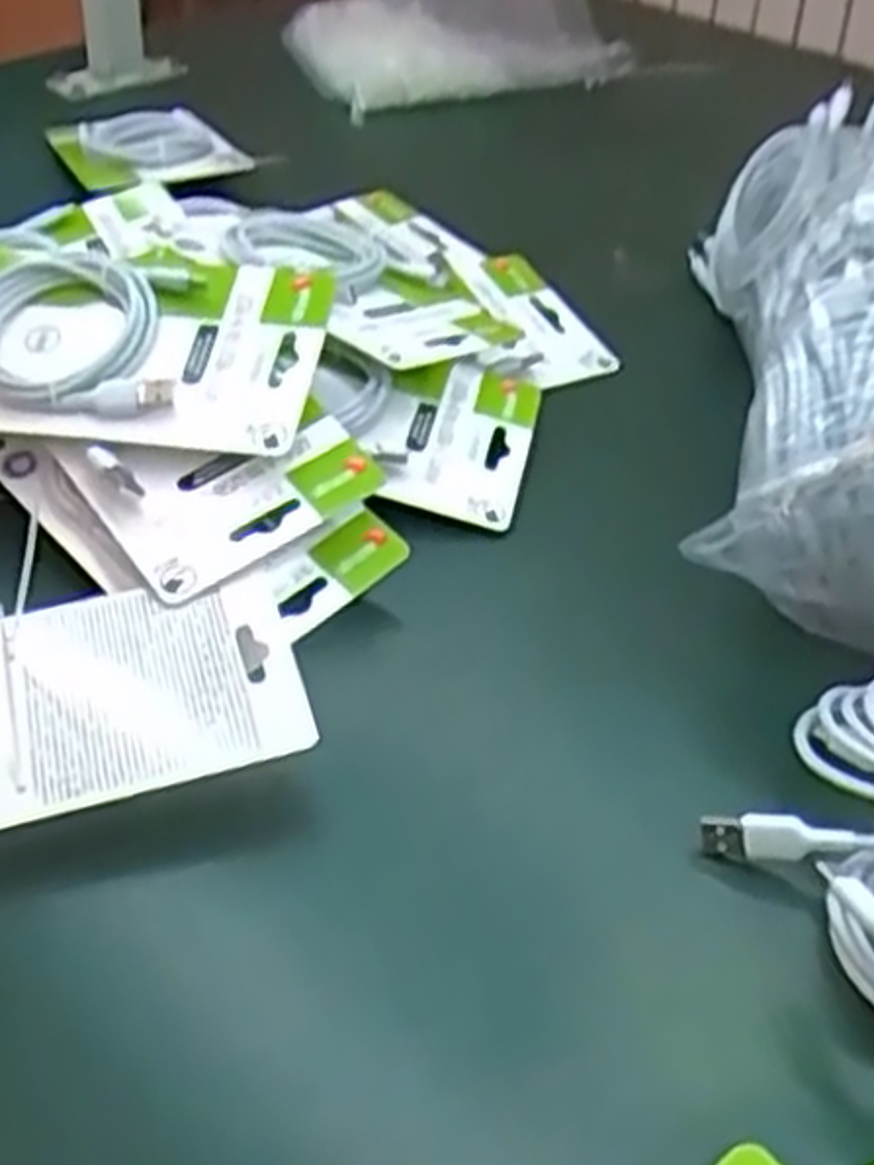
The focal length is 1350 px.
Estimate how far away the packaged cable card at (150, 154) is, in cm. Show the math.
Opposite edges: (45, 133), (256, 163)
True size ≈ 13.2 cm
Size in the image = sqrt((256 - 45)^2 + (163 - 133)^2) = 213 px
Distance from the camera = focal length * true size / size in the image = 1350 * 13.2 / 213 = 83.7 cm
